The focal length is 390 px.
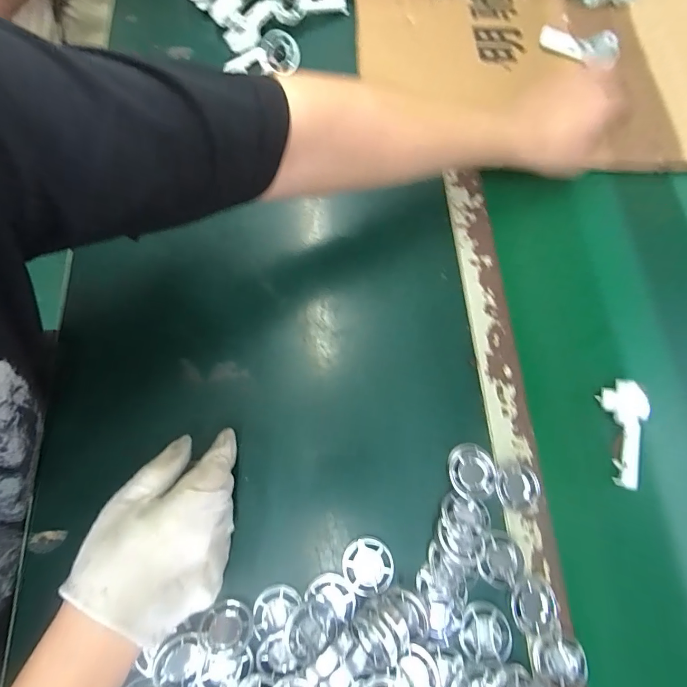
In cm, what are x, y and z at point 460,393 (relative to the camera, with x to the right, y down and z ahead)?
(11.0, 4.7, 36.2)

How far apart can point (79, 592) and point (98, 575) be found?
0.013 metres

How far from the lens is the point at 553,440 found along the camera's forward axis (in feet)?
1.345

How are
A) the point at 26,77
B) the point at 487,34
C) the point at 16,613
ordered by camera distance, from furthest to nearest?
1. the point at 487,34
2. the point at 16,613
3. the point at 26,77

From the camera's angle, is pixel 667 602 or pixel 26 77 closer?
pixel 26 77

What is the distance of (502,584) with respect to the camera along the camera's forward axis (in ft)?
1.002

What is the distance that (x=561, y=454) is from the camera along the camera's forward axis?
0.401 m

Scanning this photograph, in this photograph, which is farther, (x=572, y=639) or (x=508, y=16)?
(x=508, y=16)

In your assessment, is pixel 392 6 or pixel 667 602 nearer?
pixel 667 602

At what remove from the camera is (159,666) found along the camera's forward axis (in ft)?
0.908

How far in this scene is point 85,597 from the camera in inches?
9.04

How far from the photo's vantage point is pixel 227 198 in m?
0.281

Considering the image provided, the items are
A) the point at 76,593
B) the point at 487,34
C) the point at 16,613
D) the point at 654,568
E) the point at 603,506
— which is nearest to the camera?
the point at 76,593

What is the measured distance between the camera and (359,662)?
0.893ft

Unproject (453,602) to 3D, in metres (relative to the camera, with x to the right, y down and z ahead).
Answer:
(0.083, 0.196, 0.293)

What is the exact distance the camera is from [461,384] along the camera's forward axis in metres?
0.364

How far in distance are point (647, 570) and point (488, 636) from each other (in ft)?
0.509

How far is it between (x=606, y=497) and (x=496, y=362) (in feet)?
0.532

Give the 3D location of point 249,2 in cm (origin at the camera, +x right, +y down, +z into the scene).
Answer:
(-11.9, -43.0, 48.8)

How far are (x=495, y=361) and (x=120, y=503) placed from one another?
33.2 centimetres

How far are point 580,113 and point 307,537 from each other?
48.3 cm

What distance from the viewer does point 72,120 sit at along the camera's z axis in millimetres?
191

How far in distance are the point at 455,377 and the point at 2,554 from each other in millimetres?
426
